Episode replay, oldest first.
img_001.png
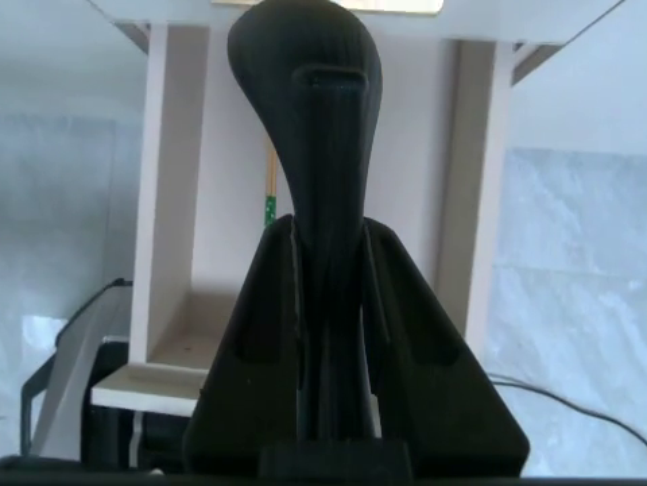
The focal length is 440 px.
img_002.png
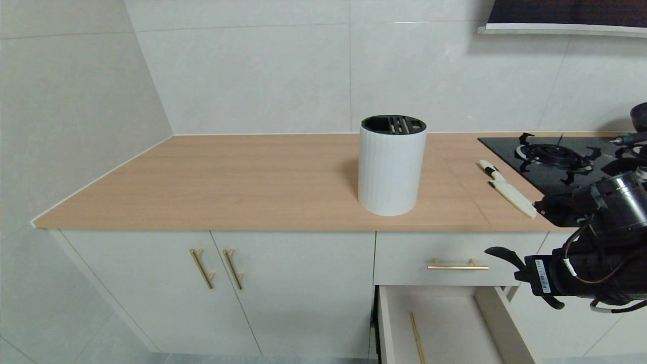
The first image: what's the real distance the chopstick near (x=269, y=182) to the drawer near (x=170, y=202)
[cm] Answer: The real-world distance between the chopstick near (x=269, y=182) and the drawer near (x=170, y=202) is approximately 13.2 centimetres.
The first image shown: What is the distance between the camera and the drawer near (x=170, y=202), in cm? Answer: Seen from the camera, the drawer near (x=170, y=202) lies at a depth of 48.2 centimetres.
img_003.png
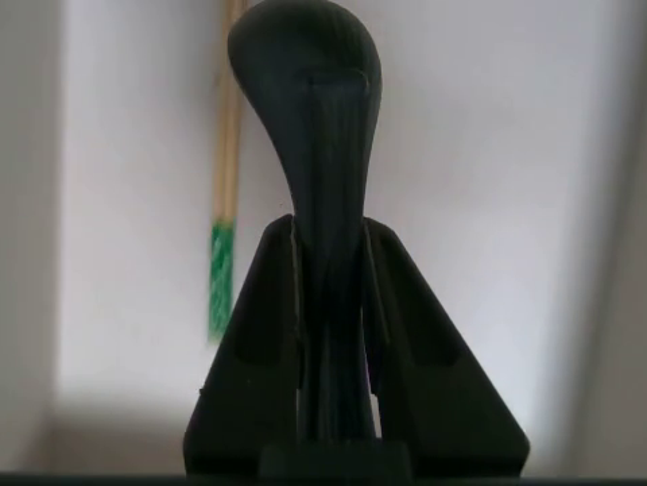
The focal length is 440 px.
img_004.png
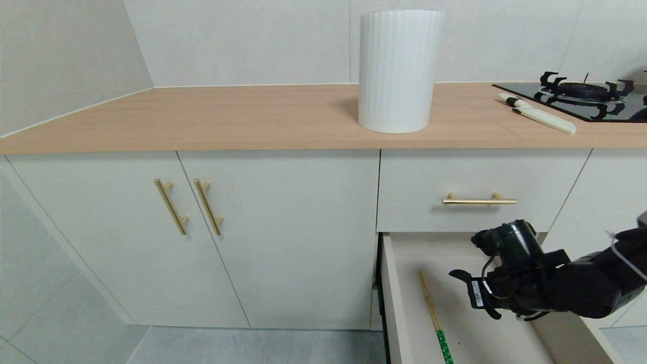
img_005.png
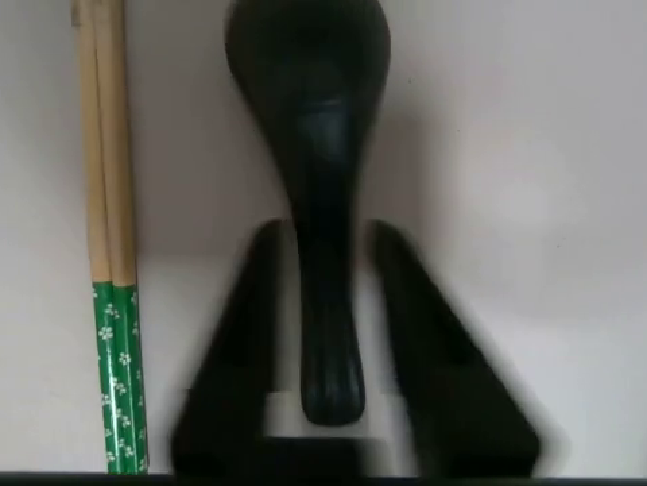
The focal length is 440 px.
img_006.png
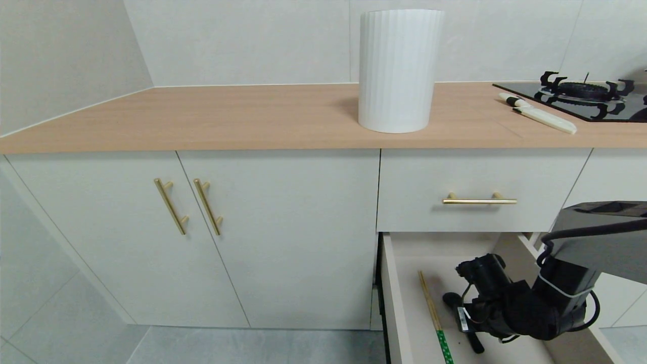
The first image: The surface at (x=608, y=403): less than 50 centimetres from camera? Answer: No
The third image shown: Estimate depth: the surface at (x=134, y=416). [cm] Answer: The surface at (x=134, y=416) lies at roughly 27.1 centimetres from the camera.
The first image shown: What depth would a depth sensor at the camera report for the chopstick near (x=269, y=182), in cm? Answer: The distance from the camera to the chopstick near (x=269, y=182) is 56.2 centimetres.
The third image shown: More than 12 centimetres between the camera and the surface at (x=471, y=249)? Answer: Yes
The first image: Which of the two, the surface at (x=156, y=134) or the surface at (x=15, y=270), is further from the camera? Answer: Of the surface at (x=156, y=134) and the surface at (x=15, y=270), the one with the larger depth is the surface at (x=15, y=270).
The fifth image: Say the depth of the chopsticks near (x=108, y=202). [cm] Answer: Relative to the camera, the chopsticks near (x=108, y=202) sits at a depth of 12.8 centimetres.
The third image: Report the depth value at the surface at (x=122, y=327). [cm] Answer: Looking through the camera, the surface at (x=122, y=327) is about 26.2 centimetres away.
